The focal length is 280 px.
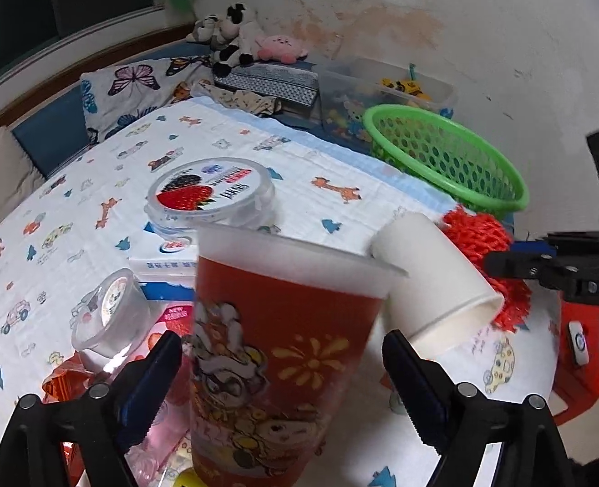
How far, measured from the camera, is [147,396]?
69 mm

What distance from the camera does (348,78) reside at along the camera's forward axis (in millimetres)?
729

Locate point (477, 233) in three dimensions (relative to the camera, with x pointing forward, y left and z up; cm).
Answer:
(17.9, -13.3, 0.9)

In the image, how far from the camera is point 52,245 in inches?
9.09

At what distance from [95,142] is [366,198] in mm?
1056

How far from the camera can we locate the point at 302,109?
3.293 ft

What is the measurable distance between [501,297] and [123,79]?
122.3cm

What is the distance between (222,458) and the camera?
81 millimetres

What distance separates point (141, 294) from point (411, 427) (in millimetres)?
197

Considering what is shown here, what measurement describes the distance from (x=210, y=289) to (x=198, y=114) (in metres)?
0.441

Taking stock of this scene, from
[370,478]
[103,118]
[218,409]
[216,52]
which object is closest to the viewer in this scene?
[218,409]

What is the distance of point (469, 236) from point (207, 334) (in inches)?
7.44

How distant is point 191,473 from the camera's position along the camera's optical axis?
90 millimetres

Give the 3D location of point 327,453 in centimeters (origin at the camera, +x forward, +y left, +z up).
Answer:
(13.0, -1.9, -12.2)

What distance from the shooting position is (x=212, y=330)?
0.077m

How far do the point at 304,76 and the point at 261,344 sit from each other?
1079 mm

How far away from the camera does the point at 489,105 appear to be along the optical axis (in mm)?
724

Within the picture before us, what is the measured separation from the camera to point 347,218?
0.253 m

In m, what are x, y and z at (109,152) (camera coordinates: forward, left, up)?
(0.359, 0.301, 0.153)

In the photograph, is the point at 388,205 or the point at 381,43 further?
the point at 381,43

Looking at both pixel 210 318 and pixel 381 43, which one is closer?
pixel 210 318

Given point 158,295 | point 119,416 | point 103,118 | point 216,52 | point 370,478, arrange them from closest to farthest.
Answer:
1. point 119,416
2. point 370,478
3. point 158,295
4. point 103,118
5. point 216,52

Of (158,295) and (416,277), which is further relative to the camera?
(158,295)
